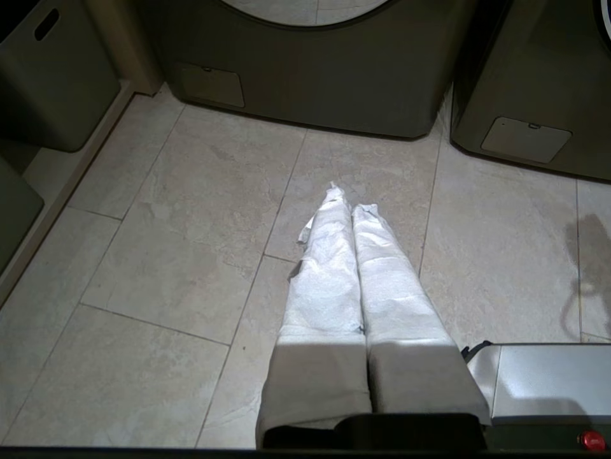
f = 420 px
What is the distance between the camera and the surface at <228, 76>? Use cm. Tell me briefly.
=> 103.9 cm.
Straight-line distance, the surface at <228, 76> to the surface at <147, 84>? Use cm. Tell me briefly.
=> approx 29.0 cm
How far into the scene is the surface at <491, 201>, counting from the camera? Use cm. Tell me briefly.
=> Its depth is about 101.5 cm.
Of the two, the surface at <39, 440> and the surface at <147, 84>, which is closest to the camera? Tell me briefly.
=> The surface at <39, 440>, it seems.
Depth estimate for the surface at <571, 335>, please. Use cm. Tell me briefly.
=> The surface at <571, 335> sits about 85.1 cm away.
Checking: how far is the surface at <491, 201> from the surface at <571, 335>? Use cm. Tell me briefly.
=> approx 34.9 cm
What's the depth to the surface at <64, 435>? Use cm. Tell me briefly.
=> Depth: 79.8 cm.
